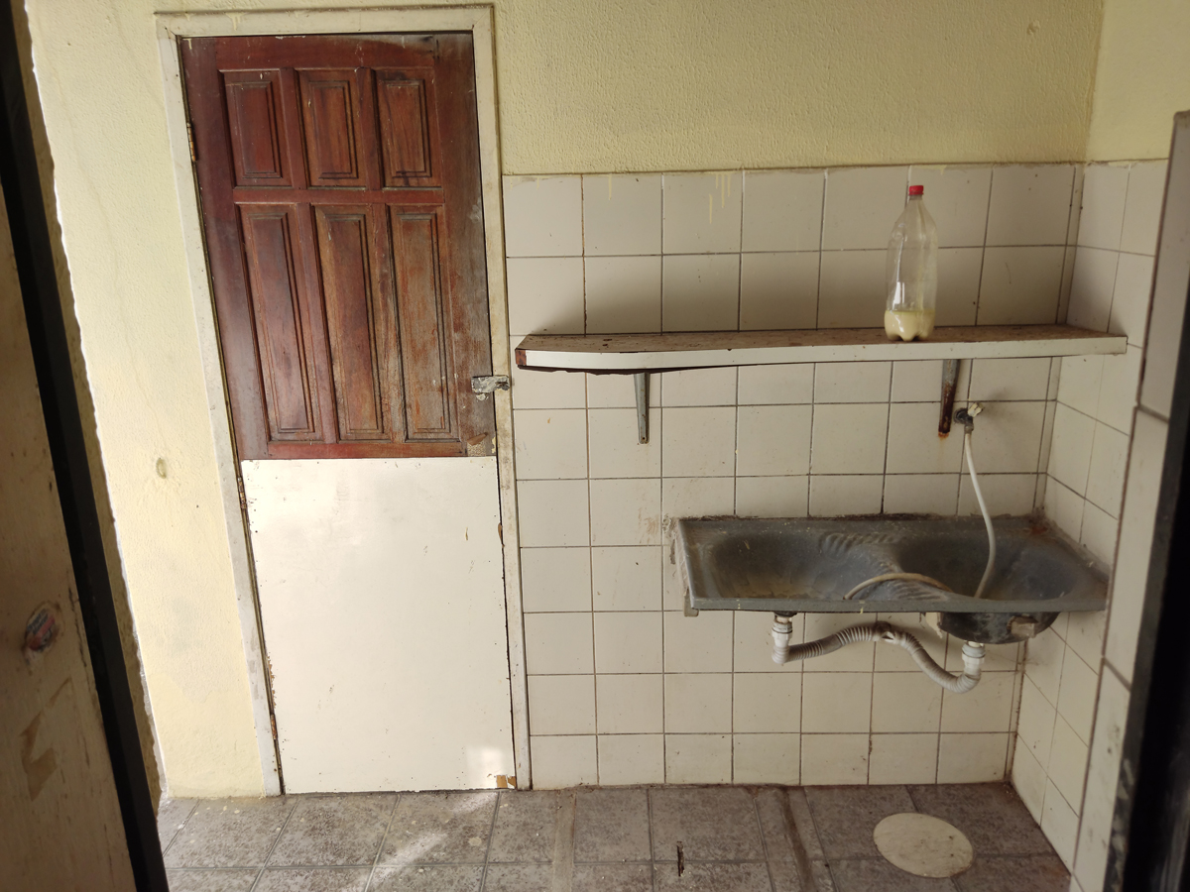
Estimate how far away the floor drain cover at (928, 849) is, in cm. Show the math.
Opposite edges: (873, 828), (971, 861)
True size ≈ 28.1 cm
Apparent size = √((971 - 873)² + (861 - 828)²) = 103 px
Focal length ≈ 860 px
Distance = focal length · true size / apparent size = 860 · 28.1 / 103 = 234.6 cm
